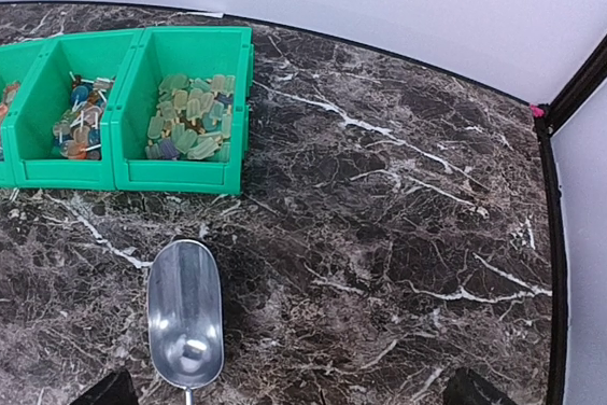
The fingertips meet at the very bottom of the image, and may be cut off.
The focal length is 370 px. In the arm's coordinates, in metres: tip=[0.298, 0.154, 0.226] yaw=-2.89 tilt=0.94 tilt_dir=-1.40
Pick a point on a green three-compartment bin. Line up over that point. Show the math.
Green three-compartment bin: at (131, 56)
Spot straight below the gripper: (266, 390)
Error right in the picture: about -0.151 m
Error up in the picture: about 0.298 m
Picture right, in the arm's axes = (cos(yaw), sin(yaw)) = (cos(-2.89), sin(-2.89)) = (-0.969, -0.249)
Picture up, in the arm's axes = (-sin(yaw), cos(yaw)) = (0.249, -0.969)
Move = error right * picture right + error up * picture up = -0.151 * (-0.969, -0.249) + 0.298 * (0.249, -0.969) = (0.221, -0.251) m
Goal = tip + move = (0.298, 0.154) + (0.221, -0.251) = (0.519, -0.097) m
Distance to move = sqrt(0.221^2 + (-0.251)^2) = 0.334 m
Lined up to begin with (within 0.02 m)? 0.334 >= 0.02, so no
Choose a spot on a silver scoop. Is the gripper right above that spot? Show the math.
Silver scoop: at (184, 288)
Spot straight below the gripper: (266, 390)
Error right in the picture: about -0.065 m
Error up in the picture: about 0.075 m
Picture right, in the arm's axes = (cos(yaw), sin(yaw)) = (cos(-2.89), sin(-2.89)) = (-0.969, -0.249)
Picture up, in the arm's axes = (-sin(yaw), cos(yaw)) = (0.249, -0.969)
Move = error right * picture right + error up * picture up = -0.065 * (-0.969, -0.249) + 0.075 * (0.249, -0.969) = (0.082, -0.056) m
Goal = tip + move = (0.298, 0.154) + (0.082, -0.056) = (0.380, 0.098) m
Distance to move = sqrt(0.082^2 + (-0.056)^2) = 0.099 m
Lined up (within 0.02 m)? 0.099 >= 0.02, so no
